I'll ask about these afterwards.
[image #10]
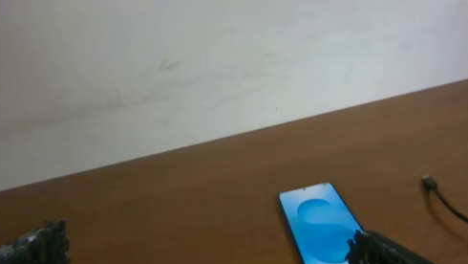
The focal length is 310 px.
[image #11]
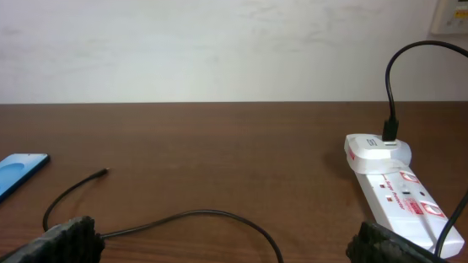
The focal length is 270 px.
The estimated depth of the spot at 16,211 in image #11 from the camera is 34.5 centimetres.
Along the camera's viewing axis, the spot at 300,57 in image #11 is 58.1 centimetres out.
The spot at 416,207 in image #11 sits 29.6 centimetres from the camera.
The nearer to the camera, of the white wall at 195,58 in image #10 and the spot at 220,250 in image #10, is the spot at 220,250 in image #10.
